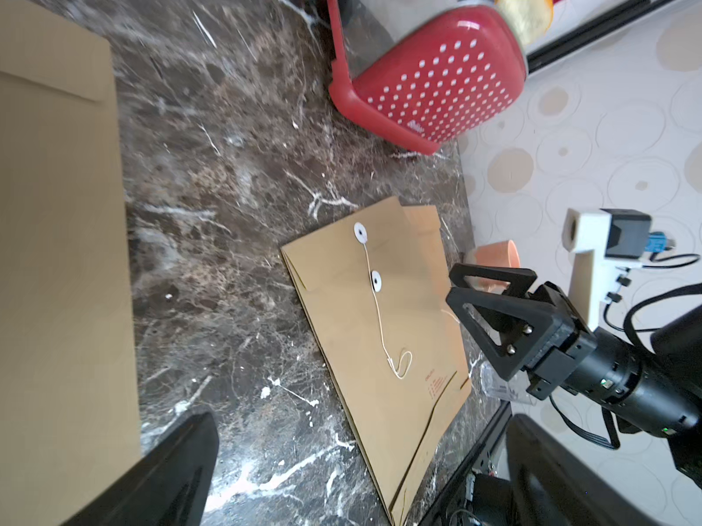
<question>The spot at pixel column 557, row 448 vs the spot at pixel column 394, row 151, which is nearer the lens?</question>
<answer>The spot at pixel column 557, row 448.</answer>
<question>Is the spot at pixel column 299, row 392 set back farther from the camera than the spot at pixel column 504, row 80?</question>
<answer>No.</answer>
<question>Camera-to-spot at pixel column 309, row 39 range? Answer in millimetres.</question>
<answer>363 millimeters.</answer>
